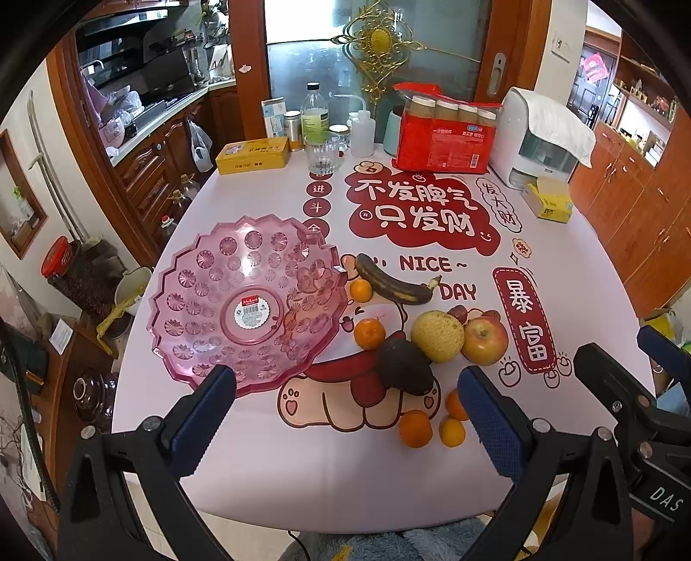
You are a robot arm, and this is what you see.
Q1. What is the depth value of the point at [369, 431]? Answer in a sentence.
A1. The depth is 28.8cm.

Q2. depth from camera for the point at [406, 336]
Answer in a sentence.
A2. I'd estimate 36.0cm.

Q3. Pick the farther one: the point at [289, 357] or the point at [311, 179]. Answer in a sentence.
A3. The more distant is the point at [311, 179].

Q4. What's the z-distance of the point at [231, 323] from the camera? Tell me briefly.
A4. Estimated at 36.1cm.

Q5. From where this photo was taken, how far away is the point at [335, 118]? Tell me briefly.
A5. 64.8cm from the camera.

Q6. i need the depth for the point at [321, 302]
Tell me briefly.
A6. 34.0cm, roughly.

